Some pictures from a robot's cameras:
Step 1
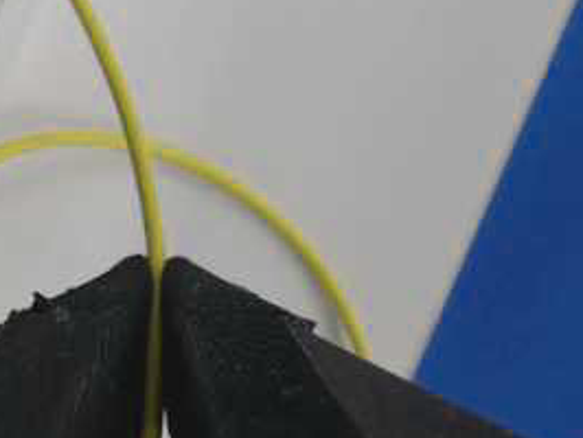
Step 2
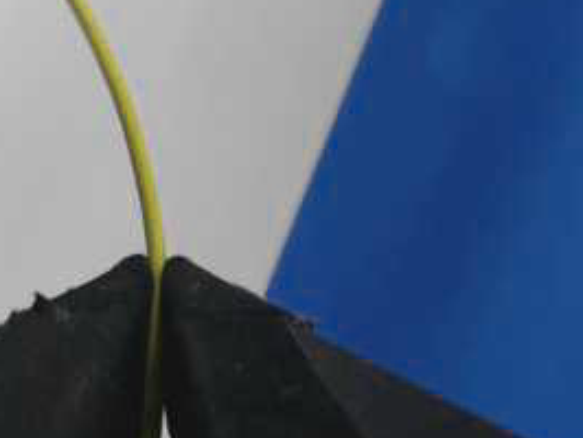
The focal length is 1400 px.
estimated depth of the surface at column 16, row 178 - 27.3 cm
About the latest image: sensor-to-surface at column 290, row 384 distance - 10.4 cm
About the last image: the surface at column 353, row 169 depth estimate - 30.9 cm
